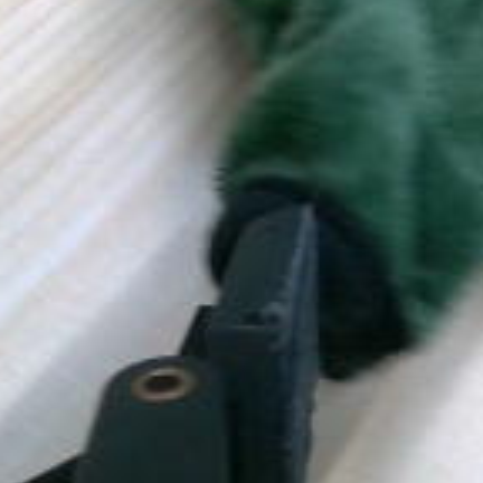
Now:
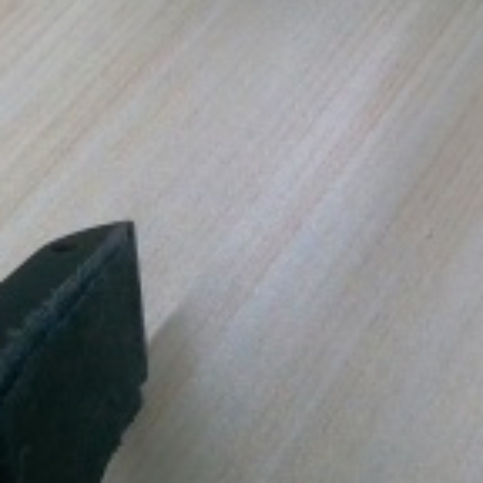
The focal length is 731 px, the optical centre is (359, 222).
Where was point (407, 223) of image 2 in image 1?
out of view
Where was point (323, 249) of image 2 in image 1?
out of view
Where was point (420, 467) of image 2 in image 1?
out of view
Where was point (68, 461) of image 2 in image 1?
on the gripper
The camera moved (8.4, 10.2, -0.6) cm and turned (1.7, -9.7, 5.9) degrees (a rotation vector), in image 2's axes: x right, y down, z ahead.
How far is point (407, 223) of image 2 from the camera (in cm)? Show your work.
Match in image 1: out of view, so can't triangulate
Depth ≈ 11.5 cm
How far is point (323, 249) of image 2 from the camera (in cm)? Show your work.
Match in image 1: out of view, so can't triangulate
Depth ≈ 11.3 cm
